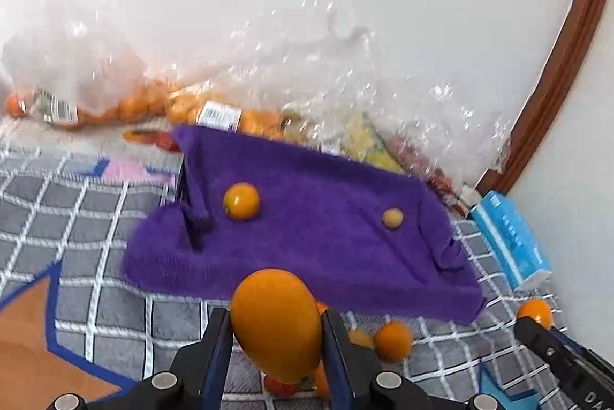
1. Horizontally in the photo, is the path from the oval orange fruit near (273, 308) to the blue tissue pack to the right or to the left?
right
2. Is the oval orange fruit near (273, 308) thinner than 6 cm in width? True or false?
true
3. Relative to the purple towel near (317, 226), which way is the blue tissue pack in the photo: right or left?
right
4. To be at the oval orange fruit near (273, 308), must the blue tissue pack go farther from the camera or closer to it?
closer
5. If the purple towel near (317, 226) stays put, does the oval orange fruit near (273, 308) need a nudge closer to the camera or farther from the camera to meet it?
farther
